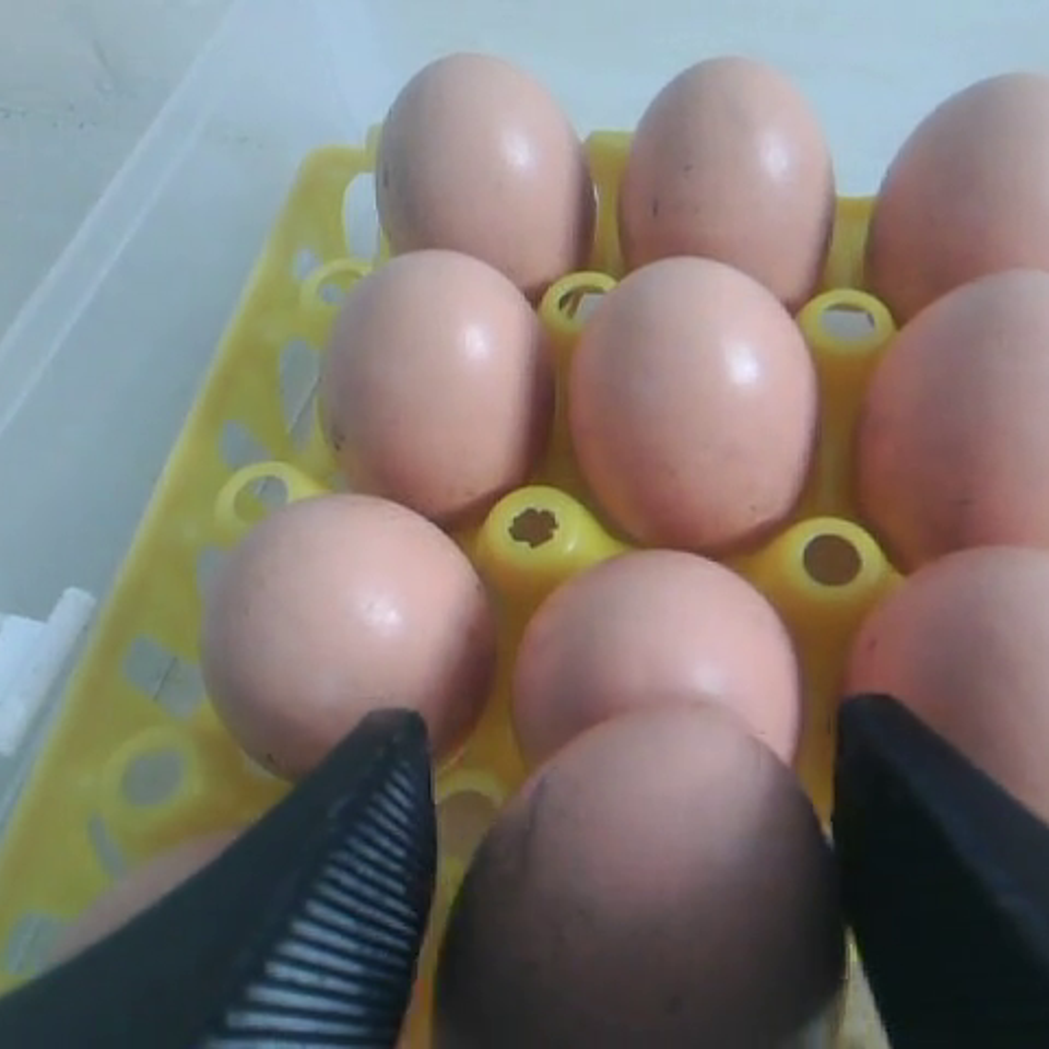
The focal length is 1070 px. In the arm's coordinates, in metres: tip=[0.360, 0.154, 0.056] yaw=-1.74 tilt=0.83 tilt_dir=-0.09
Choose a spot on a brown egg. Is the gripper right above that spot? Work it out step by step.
Brown egg: pixel (643, 894)
Where the gripper would land: (632, 785)
Gap right in the image ≈ 0.002 m
Gap up in the image ≈ -0.014 m
Image right, in the arm's axes = (cos(yaw), sin(yaw)) = (cos(-1.74), sin(-1.74)) = (-0.168, -0.986)
Image up, in the arm's axes = (-sin(yaw), cos(yaw)) = (0.986, -0.168)
Move = gap right * image right + gap up * image up = 0.002 * (-0.168, -0.986) + (-0.014) * (0.986, -0.168) = (-0.014, 0.000) m
Target = tip + move = (0.360, 0.154) + (-0.014, 0.000) = (0.346, 0.154) m
Distance to move = sqrt((-0.014)^2 + 0.000^2) = 0.014 m
Lined up (within 0.02 m)? 0.014 < 0.02, so yes
